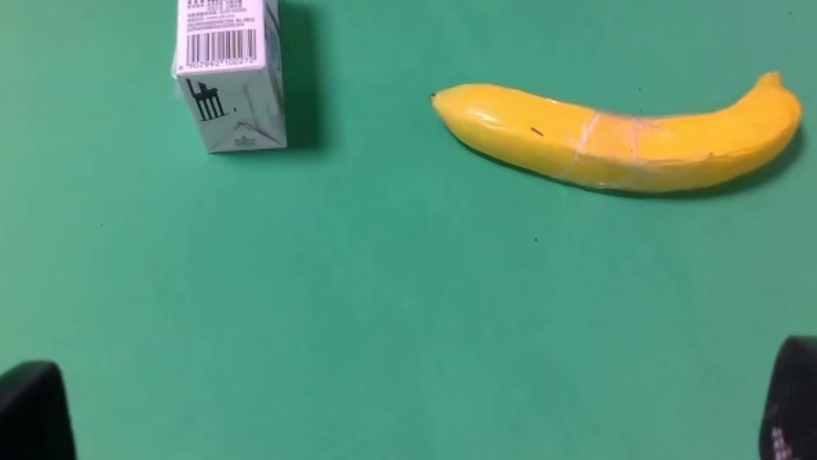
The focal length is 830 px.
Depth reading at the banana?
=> Estimated at 39.4 cm.
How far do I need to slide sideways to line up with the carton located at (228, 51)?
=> Roughly 7.2 cm to the left for the carton.
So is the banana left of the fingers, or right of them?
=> Easy: right.
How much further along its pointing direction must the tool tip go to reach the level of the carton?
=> The carton: 27.4 cm.
